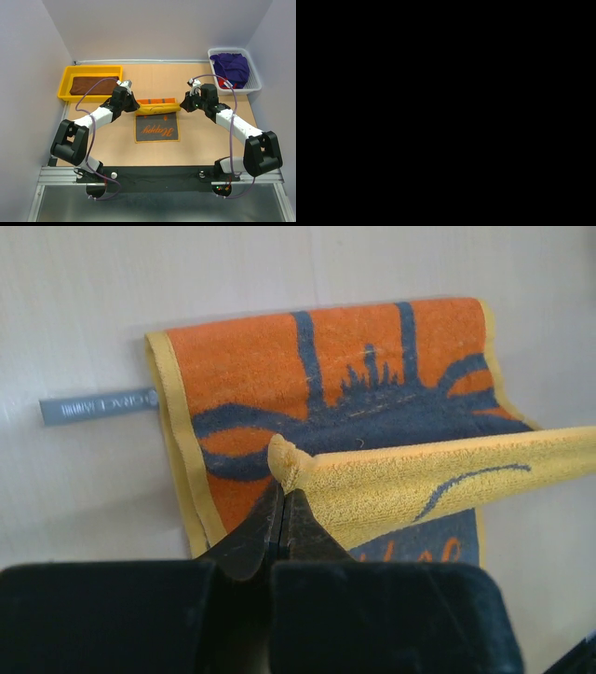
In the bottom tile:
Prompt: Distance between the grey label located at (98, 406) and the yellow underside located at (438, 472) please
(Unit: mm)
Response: about 171 millimetres

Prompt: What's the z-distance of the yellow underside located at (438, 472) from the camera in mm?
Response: about 177 millimetres

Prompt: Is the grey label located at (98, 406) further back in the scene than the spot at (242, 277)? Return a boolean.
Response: false

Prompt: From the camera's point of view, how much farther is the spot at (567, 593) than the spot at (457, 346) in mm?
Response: about 136 millimetres

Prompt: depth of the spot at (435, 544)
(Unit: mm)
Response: about 306 millimetres

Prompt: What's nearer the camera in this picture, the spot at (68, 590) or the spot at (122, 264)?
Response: the spot at (68, 590)

